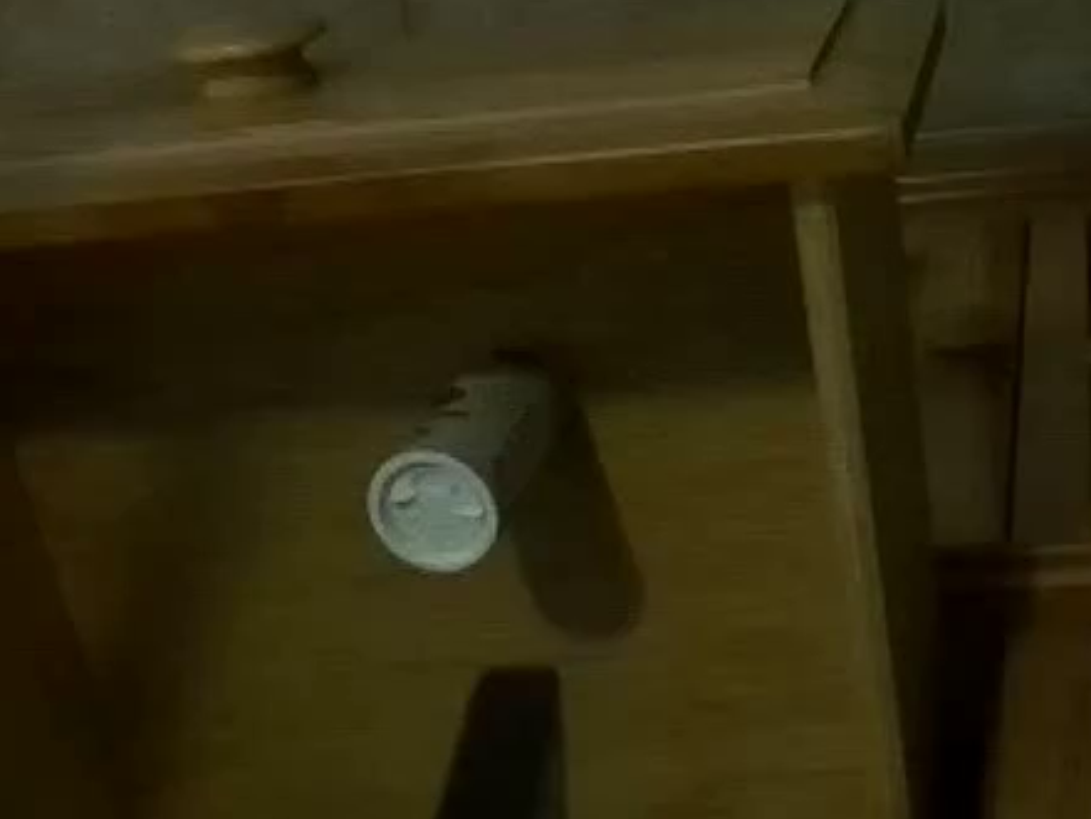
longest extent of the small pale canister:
7.3 cm.
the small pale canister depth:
53.4 cm.
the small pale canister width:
3.7 cm.
